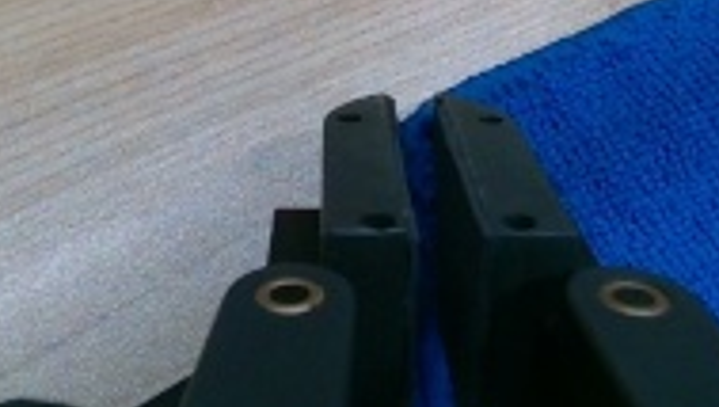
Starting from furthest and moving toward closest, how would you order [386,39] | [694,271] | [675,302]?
[386,39]
[694,271]
[675,302]

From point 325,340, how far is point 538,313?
0.074 feet

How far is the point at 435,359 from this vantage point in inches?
3.63

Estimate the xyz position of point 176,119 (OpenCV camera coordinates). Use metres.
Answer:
(-0.026, -0.012, 0.117)

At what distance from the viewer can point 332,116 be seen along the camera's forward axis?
0.099m

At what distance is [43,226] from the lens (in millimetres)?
108

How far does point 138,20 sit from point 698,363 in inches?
3.63

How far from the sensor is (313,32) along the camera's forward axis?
0.416 ft

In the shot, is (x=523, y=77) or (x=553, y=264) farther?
(x=523, y=77)

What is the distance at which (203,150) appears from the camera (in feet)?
0.380

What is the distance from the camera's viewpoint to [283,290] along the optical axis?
0.240ft

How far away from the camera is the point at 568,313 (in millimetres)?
71

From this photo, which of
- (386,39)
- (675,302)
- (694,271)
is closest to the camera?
(675,302)

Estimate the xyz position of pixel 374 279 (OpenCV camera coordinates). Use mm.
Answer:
(1, 7, 77)

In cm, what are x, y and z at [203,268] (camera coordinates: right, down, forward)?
(-2.0, 0.8, 10.9)

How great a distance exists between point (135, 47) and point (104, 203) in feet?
0.084

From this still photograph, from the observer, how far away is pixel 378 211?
0.260 ft

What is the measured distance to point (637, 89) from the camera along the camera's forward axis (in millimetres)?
117

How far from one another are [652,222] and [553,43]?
0.135 ft

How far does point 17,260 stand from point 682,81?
100mm

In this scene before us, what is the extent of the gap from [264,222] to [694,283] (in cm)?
5.4

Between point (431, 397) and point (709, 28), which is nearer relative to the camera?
point (431, 397)

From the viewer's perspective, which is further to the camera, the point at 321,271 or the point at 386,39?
the point at 386,39
